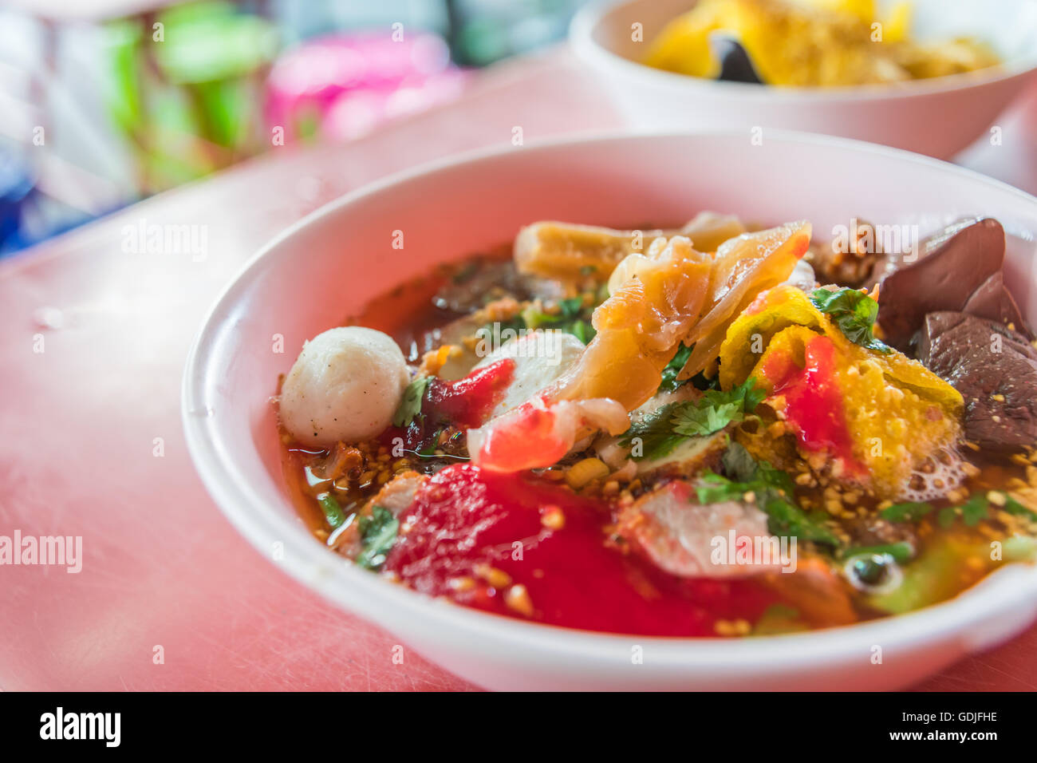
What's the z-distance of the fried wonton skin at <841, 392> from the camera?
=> 0.217 m.
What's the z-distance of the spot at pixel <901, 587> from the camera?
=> 0.198 m.
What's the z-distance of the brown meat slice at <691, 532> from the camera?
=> 0.203 m.
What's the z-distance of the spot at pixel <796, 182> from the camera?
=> 0.295 m.
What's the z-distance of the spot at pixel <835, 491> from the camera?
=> 0.215 m.
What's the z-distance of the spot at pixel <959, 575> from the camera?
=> 0.199 m.
